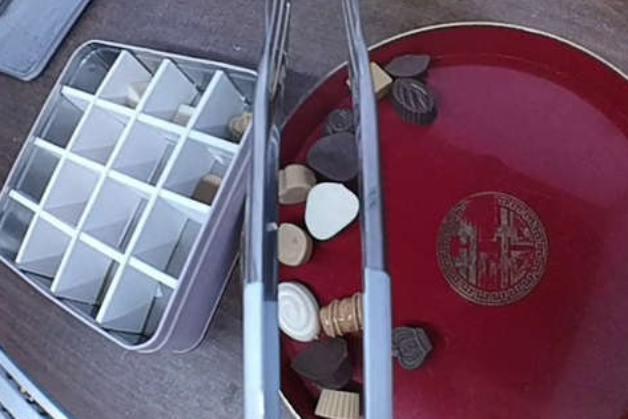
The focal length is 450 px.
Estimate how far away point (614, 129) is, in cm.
26.0
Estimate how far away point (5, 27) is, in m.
0.442
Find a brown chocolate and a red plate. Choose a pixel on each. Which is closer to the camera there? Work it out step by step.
Brown chocolate: at (414, 100), depth: about 28.1 cm
Red plate: at (550, 226), depth: about 25.3 cm
Comparison: 25.3 < 28.1
Closer to the camera: red plate
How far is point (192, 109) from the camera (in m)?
0.313
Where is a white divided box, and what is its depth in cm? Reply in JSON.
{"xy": [117, 216], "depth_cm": 29.8}
